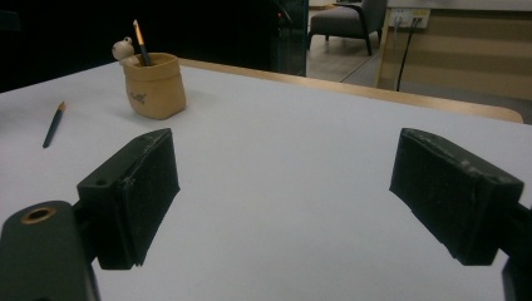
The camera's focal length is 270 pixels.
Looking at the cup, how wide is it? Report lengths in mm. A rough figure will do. I'd estimate 75 millimetres.
